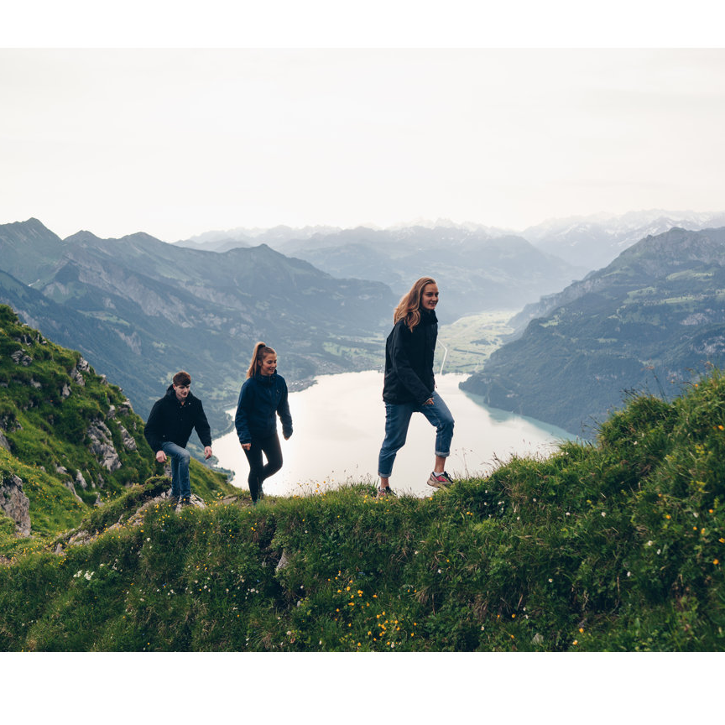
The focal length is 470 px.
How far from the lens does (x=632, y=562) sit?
660cm

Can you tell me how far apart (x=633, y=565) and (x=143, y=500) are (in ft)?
40.1

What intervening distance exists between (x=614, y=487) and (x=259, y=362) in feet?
23.1

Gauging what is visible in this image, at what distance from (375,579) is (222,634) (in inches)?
115

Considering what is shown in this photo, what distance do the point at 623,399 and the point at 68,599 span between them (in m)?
12.1

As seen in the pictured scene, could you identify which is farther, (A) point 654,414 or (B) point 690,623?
(A) point 654,414

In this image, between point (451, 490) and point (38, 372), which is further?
point (38, 372)

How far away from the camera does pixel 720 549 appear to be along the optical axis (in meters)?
5.93

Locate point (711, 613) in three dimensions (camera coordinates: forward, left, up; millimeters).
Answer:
(5574, -3942, -2838)

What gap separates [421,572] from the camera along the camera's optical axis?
8.00 metres

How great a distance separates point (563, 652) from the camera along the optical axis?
255 inches

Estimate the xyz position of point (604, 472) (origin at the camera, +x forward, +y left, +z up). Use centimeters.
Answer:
(800, -398, -180)

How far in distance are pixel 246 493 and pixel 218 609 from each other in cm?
342

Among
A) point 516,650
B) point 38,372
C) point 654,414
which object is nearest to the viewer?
point 516,650

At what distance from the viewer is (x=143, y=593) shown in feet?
31.3

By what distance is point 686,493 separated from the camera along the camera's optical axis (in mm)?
6780

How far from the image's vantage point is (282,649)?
26.3 feet

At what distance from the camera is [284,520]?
954cm

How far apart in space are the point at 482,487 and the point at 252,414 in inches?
196

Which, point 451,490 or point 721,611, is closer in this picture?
point 721,611

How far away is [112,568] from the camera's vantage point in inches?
410

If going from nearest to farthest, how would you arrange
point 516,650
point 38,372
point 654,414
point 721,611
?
point 721,611 → point 516,650 → point 654,414 → point 38,372

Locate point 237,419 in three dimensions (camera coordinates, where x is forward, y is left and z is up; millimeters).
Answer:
(10249, 2733, -1228)
